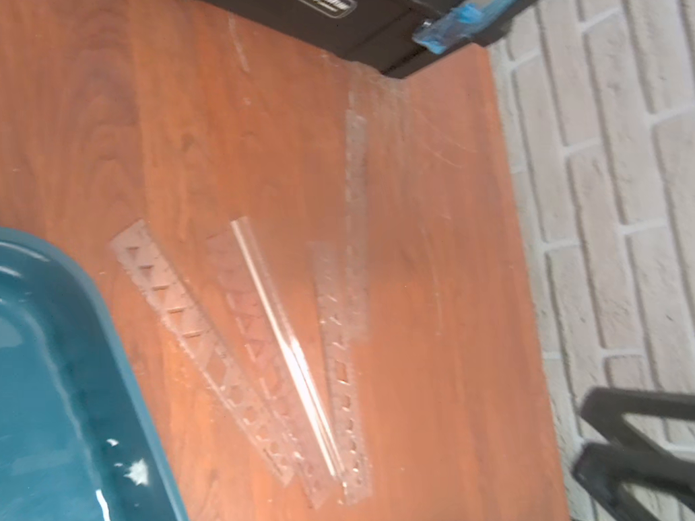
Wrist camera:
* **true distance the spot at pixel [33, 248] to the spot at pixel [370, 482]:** 328 mm
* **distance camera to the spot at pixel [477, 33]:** 458 mm
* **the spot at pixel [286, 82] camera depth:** 405 mm
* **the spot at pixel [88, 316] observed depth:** 187 mm
